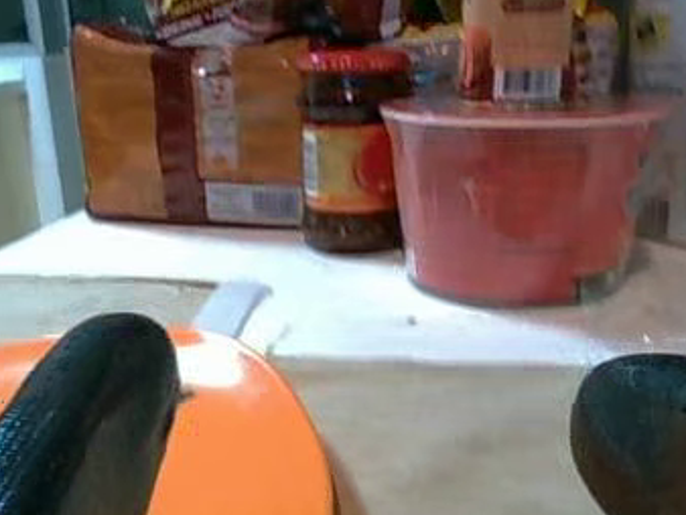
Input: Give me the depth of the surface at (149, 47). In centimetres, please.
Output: 51.6 cm.
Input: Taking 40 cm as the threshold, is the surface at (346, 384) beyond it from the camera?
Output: No.
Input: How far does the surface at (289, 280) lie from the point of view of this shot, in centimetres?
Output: 41.8 cm.
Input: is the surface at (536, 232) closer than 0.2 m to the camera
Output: No.
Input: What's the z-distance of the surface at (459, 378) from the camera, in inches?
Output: 11.4 in.
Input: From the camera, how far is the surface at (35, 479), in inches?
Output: 2.5 in.
